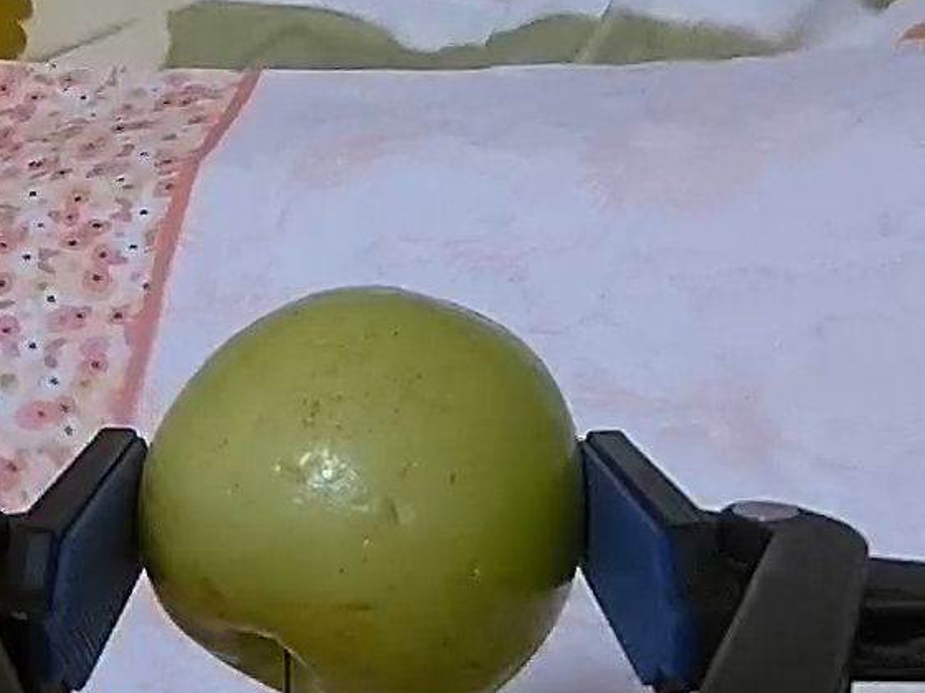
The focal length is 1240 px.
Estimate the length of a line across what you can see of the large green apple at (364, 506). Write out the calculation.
Physical span ≈ 4.4 cm
Opposite edges: (286, 689), (450, 305)
Span in pixels = √((450 − 286)² + (689 − 305)²) = 418 px
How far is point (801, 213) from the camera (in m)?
0.323
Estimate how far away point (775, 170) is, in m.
0.334
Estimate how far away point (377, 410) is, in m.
0.120
